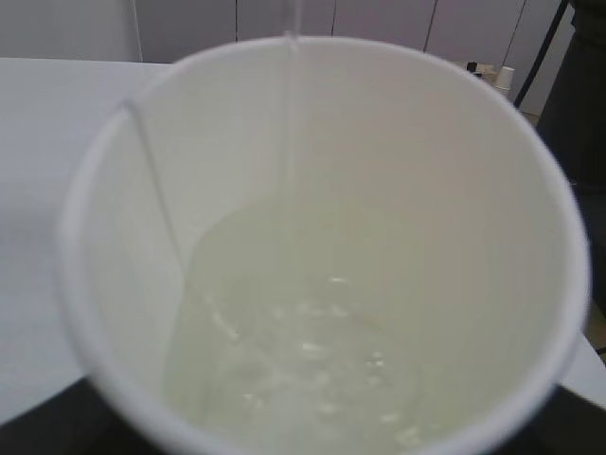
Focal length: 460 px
point (584, 348) camera depth - 24.8 cm
depth diff point (436, 24) - point (53, 101) - 151.7 cm
point (500, 83) observed depth - 224.2 cm
farther from lens, point (35, 180) or point (429, 14) - Point (429, 14)
point (35, 180) distance from point (53, 101) - 12.8 cm
point (76, 118) z-depth - 40.2 cm
